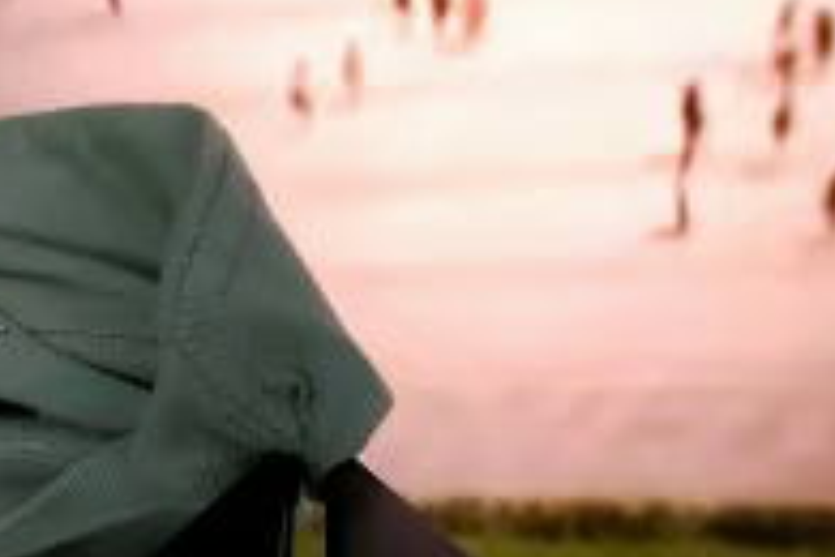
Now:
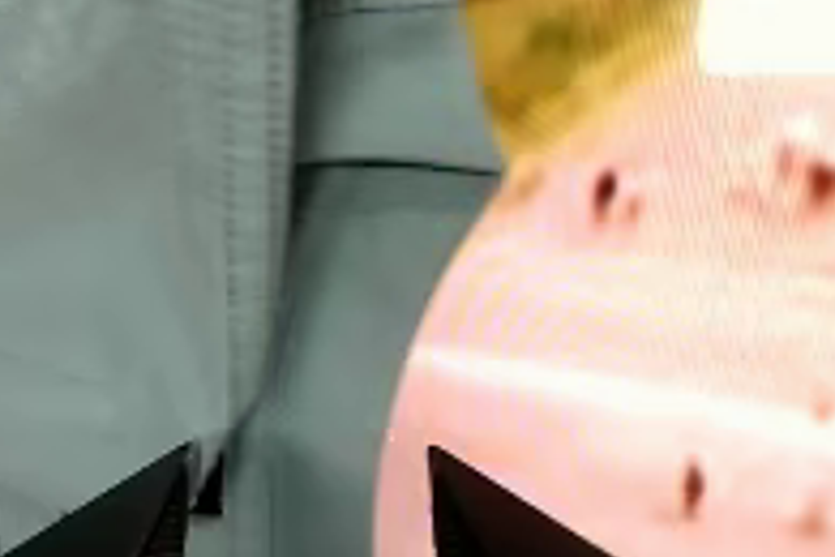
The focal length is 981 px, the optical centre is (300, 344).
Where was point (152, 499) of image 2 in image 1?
on the gripper
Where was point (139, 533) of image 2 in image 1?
on the gripper
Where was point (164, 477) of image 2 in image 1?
on the gripper
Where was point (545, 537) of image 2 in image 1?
on the gripper
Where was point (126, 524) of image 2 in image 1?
on the gripper
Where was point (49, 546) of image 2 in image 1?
on the gripper
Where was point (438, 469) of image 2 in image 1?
on the gripper
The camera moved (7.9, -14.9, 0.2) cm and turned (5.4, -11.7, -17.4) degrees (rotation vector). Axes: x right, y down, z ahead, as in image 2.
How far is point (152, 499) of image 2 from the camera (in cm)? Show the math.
Same point in image 1: it moves with the camera, so can't triangulate
Depth by eye ≈ 16.7 cm
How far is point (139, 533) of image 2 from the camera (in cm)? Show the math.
Same point in image 1: it moves with the camera, so can't triangulate
Depth by eye ≈ 15.4 cm
